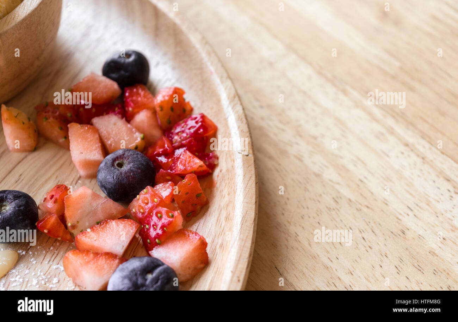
Longest visible extent of the dark blue blueberry near (143,276)? Measure in millimetres.
=> 15
How long is the diced strawberry near (108,236) at its longest point? Measure in millimetres.
=> 16
